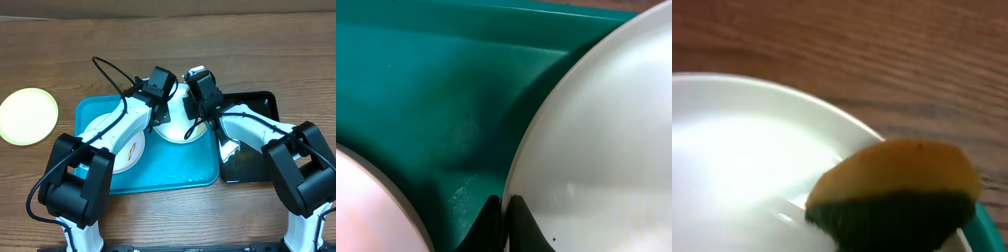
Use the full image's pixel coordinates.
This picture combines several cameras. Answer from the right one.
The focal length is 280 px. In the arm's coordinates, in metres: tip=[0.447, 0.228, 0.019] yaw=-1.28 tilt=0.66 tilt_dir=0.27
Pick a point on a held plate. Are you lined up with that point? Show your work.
Held plate: at (711, 182)
Going straight down, the gripper lands at: (881, 243)
Error right in the picture ≈ -0.063 m
Error up in the picture ≈ 0.022 m
Picture right, in the arm's axes = (cos(yaw), sin(yaw)) = (cos(-1.28), sin(-1.28)) = (0.287, -0.958)
Picture up, in the arm's axes = (-sin(yaw), cos(yaw)) = (0.958, 0.287)
Move = error right * picture right + error up * picture up = -0.063 * (0.287, -0.958) + 0.022 * (0.958, 0.287) = (0.003, 0.067) m
Target = tip + move = (0.447, 0.228) + (0.003, 0.067) = (0.450, 0.295) m
Distance to move = sqrt(0.003^2 + 0.067^2) = 0.067 m
Lined up (within 0.02 m)? 0.067 >= 0.02, so no
